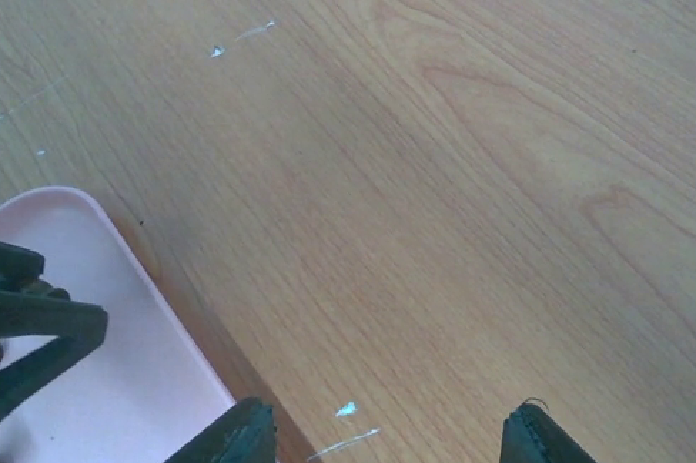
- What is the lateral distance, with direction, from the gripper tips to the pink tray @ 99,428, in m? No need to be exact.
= left: 0.12
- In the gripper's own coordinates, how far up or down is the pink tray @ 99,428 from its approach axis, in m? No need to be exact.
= down: 0.10
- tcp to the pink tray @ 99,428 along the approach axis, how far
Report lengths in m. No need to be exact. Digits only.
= 0.10
